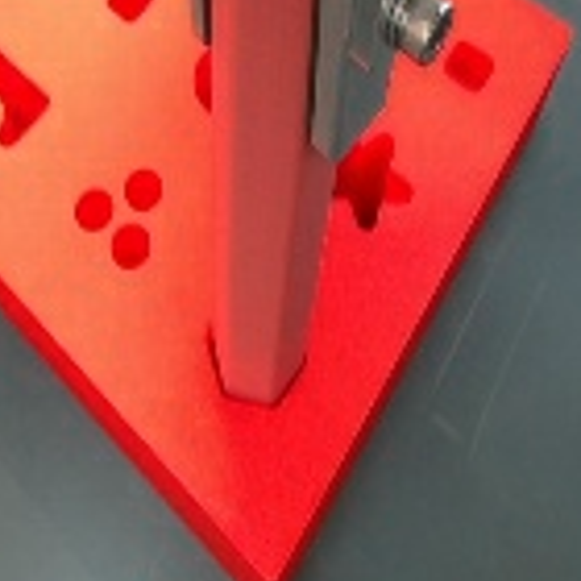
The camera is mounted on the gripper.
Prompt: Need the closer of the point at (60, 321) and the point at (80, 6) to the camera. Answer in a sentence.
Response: The point at (60, 321) is closest.

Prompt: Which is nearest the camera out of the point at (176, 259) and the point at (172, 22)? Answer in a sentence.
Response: The point at (176, 259) is closer to the camera.

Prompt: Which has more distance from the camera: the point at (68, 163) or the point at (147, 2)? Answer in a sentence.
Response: The point at (147, 2) is deeper.

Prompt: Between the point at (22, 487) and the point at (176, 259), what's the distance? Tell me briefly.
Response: Somewhere around 9.3 cm.

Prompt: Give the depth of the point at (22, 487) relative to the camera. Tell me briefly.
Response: Depth: 25.6 cm.

